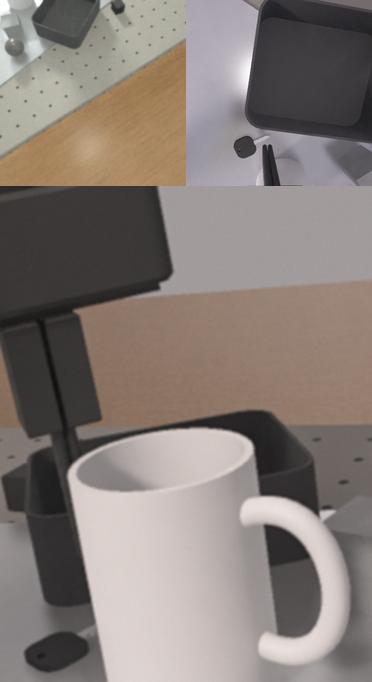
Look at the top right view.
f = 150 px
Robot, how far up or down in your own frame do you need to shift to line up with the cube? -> Moving 2.3 cm down aligns it.
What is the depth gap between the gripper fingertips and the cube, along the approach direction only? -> That'd be 1.2 cm.
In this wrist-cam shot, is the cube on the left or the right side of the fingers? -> Pretty sure it's right.
